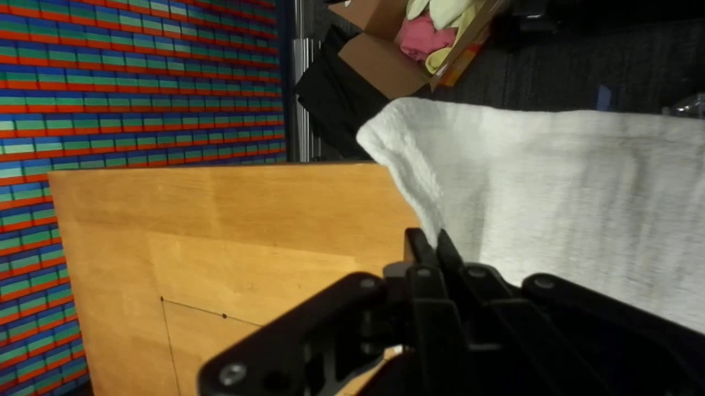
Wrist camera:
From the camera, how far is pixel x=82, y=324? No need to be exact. around 58 cm
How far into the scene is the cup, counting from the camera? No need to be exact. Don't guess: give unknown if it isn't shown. unknown
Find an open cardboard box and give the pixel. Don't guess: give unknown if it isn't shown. x=396, y=66
